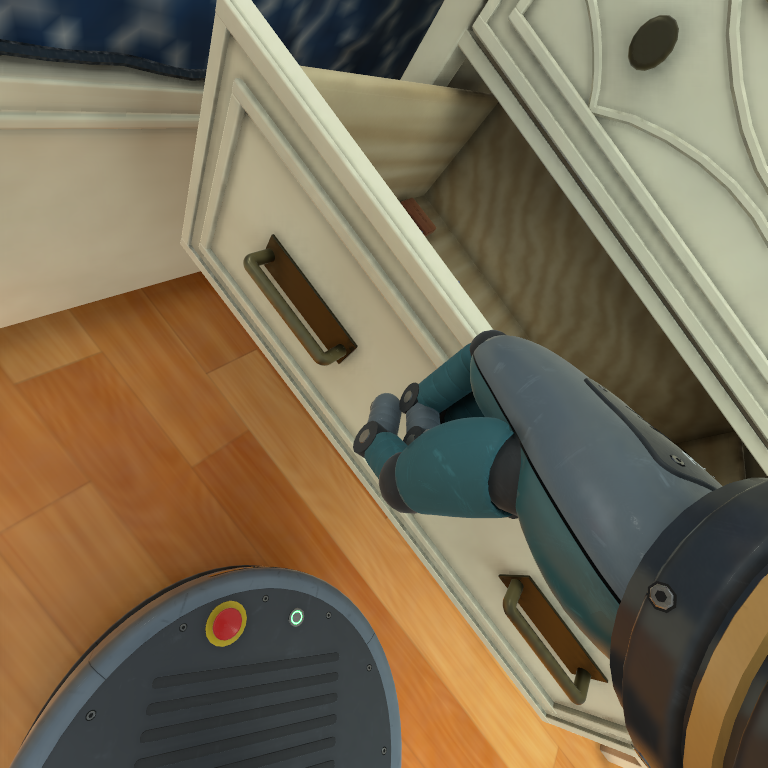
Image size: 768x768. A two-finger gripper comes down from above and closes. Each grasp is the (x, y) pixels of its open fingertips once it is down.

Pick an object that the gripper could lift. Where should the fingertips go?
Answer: [[210, 649], [241, 599]]

